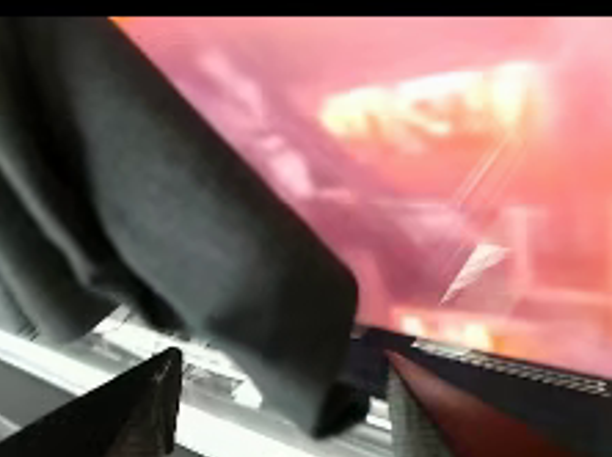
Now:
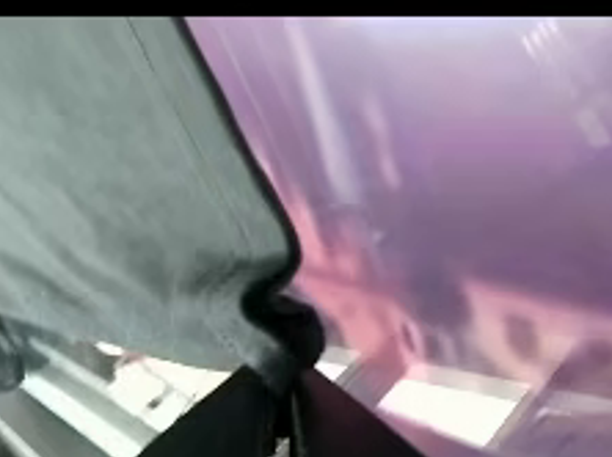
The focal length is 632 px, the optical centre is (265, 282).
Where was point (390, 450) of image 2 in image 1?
on the gripper
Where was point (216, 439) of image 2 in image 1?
on the gripper
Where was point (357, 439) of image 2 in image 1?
on the gripper
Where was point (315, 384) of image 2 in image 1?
on the gripper
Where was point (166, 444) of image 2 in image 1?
on the gripper
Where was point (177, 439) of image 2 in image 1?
on the gripper
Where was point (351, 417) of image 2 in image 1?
on the gripper
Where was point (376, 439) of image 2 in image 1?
on the gripper
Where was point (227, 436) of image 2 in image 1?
on the gripper
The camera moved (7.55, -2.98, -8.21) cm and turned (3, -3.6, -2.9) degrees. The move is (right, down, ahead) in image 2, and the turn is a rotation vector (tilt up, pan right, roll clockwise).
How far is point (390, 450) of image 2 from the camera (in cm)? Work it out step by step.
In image 1: it moves with the camera, so can't triangulate
Depth ~ 10.8 cm
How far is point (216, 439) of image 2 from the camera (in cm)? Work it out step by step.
In image 1: it moves with the camera, so can't triangulate
Depth ~ 11.2 cm
